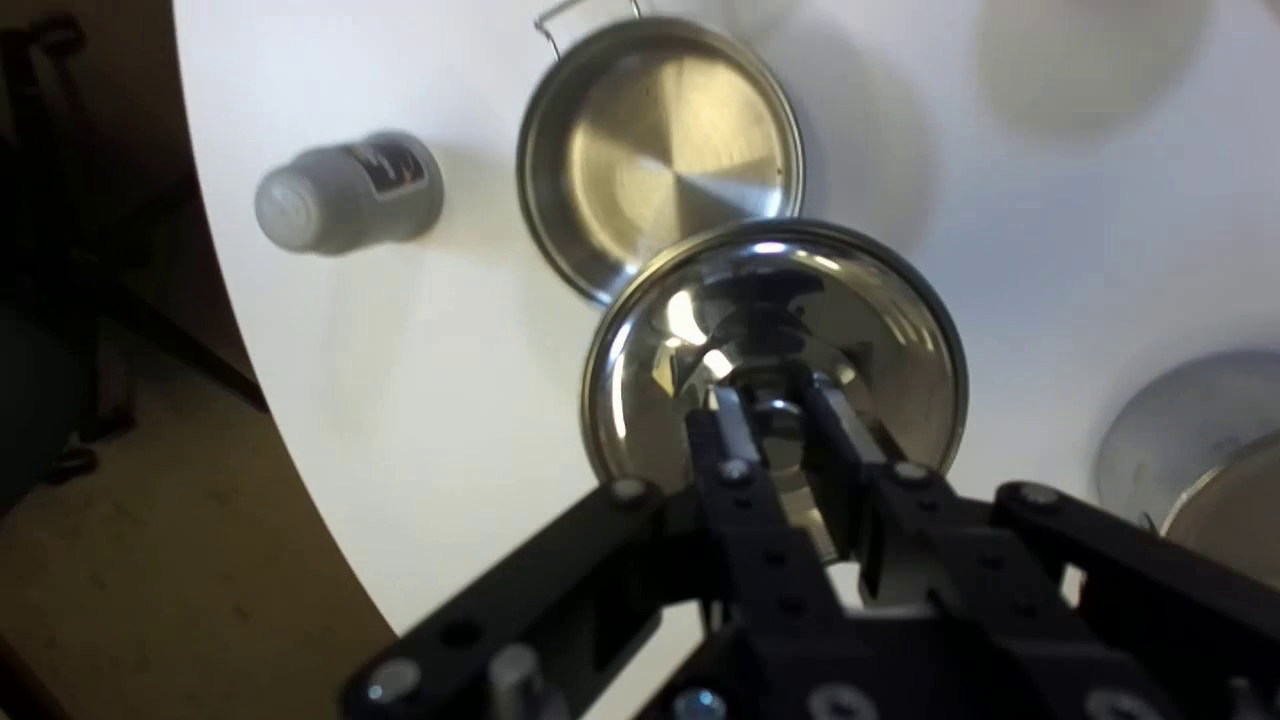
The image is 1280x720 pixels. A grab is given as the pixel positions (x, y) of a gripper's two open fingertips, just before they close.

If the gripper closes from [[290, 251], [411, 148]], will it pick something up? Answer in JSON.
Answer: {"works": true}

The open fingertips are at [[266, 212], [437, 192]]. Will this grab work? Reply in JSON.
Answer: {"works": true}

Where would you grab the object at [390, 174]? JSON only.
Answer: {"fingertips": [[330, 114], [373, 276]]}

